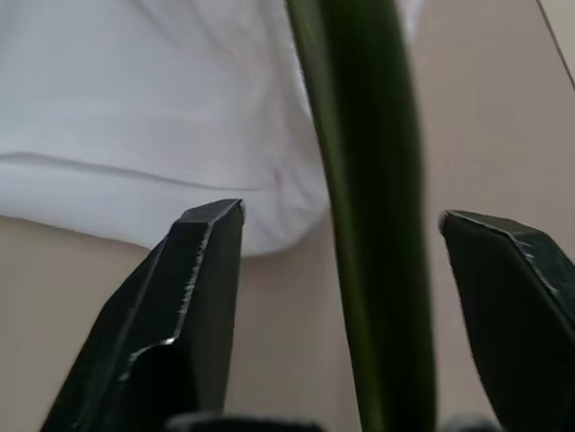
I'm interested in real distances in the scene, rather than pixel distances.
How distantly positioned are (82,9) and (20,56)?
29 mm

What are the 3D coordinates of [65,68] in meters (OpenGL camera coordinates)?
(-0.082, 0.055, -0.184)

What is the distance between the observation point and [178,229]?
77 millimetres

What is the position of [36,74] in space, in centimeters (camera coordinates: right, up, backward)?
(-9.1, 5.2, -18.1)

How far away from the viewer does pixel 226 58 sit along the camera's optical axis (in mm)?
197

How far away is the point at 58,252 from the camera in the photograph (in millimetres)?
176

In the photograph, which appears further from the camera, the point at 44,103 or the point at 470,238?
the point at 44,103

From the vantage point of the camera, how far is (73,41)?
185mm

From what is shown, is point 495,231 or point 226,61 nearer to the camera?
point 495,231

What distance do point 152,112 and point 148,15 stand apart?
3.9 cm

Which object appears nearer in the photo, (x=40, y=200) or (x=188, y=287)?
(x=188, y=287)

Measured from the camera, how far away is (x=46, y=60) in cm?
18.3

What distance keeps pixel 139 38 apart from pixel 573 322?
0.18m

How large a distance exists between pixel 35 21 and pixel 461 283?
0.581 ft

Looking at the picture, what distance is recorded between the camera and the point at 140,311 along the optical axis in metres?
0.07

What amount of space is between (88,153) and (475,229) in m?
0.14

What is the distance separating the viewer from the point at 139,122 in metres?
0.19

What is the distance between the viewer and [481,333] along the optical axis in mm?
83

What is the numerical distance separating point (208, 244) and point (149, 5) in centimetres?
15.2

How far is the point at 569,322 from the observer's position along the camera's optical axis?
0.06 meters

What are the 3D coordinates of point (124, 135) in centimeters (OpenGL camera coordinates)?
(-6.0, 3.0, -18.4)
